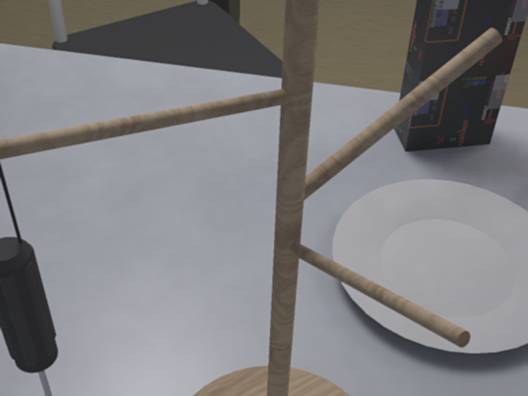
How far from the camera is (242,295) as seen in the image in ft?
2.076

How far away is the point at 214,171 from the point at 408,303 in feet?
1.570

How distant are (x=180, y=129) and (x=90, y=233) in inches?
6.84

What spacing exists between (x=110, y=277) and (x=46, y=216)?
10.2cm

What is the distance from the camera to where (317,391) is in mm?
549

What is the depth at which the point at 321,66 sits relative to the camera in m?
2.566

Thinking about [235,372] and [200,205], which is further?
[200,205]

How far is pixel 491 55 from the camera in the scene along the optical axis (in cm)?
71.6

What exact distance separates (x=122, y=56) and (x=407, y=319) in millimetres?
1279

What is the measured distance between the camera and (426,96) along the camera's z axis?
353 mm

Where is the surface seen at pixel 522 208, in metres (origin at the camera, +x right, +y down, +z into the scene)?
(0.242, 0.010, 0.699)

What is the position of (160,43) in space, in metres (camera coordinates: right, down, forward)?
(-0.246, -0.367, 1.772)

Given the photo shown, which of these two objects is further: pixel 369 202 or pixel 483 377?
pixel 369 202

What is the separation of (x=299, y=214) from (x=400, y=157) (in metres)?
0.447

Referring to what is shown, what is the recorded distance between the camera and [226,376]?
1.825ft

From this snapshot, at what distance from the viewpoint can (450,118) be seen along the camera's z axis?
76.1cm

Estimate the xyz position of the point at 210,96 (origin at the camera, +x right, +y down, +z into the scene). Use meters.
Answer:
(-0.060, -0.115, 0.848)

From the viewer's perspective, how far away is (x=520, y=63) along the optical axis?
8.570ft

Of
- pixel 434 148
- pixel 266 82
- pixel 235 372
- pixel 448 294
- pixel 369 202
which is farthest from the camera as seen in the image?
pixel 266 82

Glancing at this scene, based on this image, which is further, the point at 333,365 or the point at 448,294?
the point at 448,294

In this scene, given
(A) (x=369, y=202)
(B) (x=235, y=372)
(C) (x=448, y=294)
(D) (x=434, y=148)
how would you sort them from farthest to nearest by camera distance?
1. (D) (x=434, y=148)
2. (A) (x=369, y=202)
3. (C) (x=448, y=294)
4. (B) (x=235, y=372)

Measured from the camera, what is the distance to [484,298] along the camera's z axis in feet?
2.073

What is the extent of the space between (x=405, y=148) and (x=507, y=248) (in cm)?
16.1
